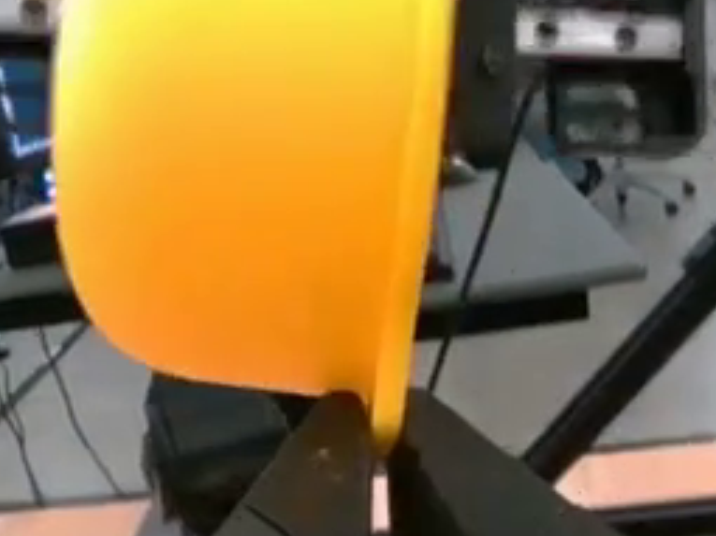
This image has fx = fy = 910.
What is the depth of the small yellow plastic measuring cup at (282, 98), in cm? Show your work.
True span ~ 4.3 cm
Opposite edges: (56, 74), (441, 116)
Apparent span = sqrt((441 - 56)**2 + (116 - 74)**2) = 387 px
Distance = focal length * true span / apparent span = 910 * 4.3 / 387 = 10.1 cm
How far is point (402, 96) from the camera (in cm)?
9.6
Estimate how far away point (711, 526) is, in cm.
57.2
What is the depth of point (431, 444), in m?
0.09
